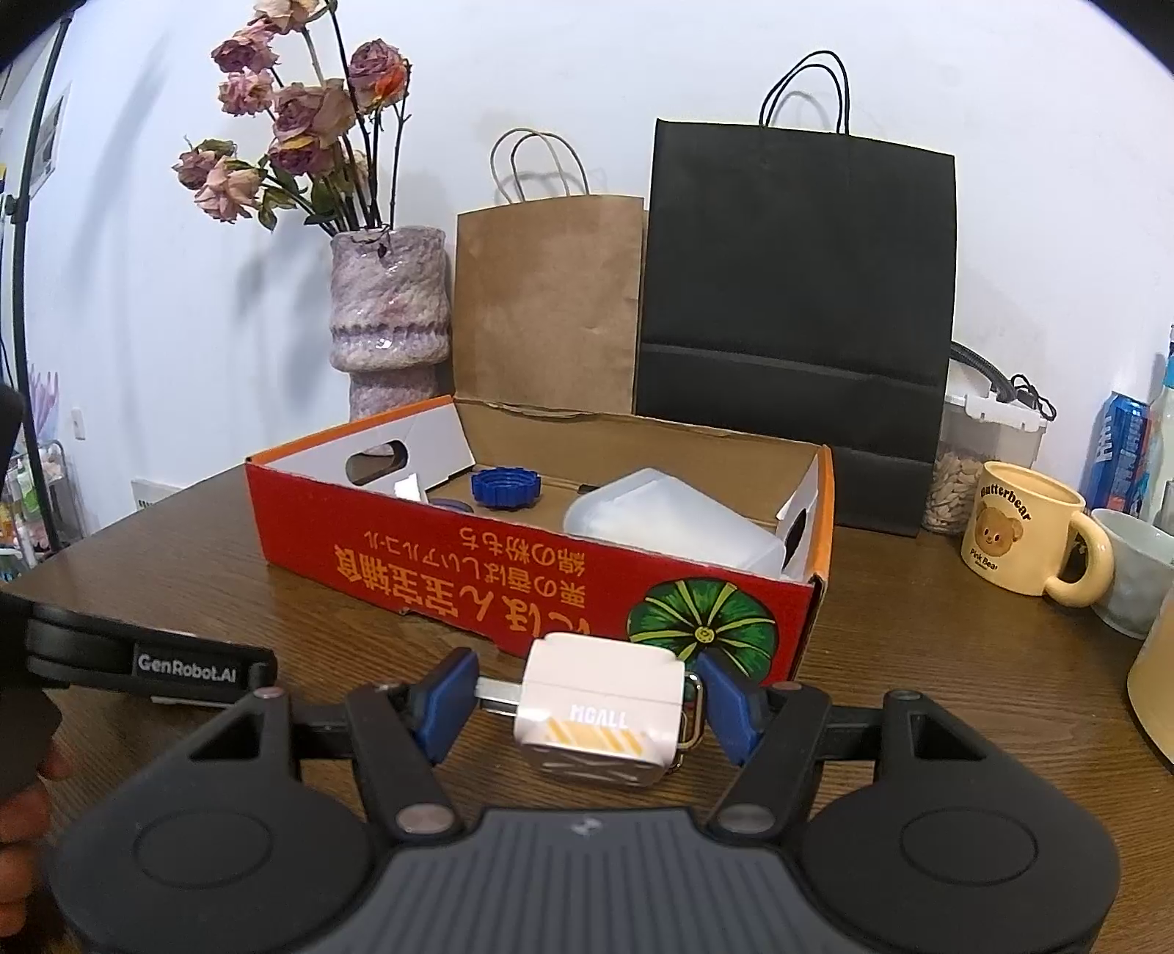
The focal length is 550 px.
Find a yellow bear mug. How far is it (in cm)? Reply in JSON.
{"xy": [1028, 540], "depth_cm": 29.9}
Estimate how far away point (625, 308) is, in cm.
46.8
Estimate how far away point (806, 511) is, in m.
0.30
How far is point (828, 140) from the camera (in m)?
0.32
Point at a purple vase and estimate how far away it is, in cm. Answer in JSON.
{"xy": [389, 316], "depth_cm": 48.5}
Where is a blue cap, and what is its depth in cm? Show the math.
Position in the image: (505, 486)
Endpoints: (470, 489), (541, 489)
Apparent size = 541 - 470 = 71 px
Physical size ≈ 5.5 cm
Distance = focal length × physical size / apparent size = 550 × 5.5 / 71 = 42.6 cm
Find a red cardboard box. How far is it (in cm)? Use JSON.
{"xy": [514, 580], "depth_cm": 23.2}
